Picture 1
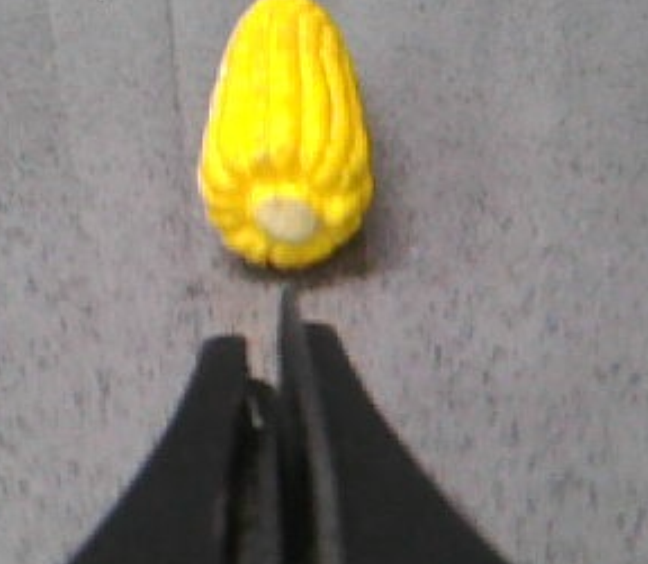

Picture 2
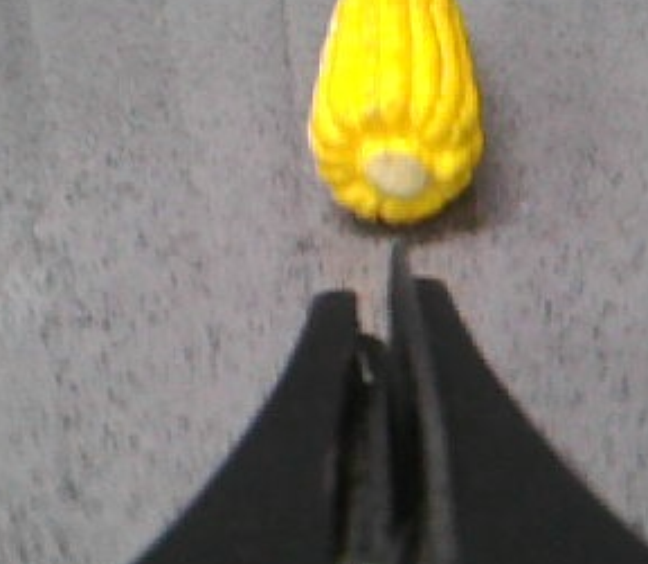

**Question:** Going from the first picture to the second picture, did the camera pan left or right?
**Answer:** left

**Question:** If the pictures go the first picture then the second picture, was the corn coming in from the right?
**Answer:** no

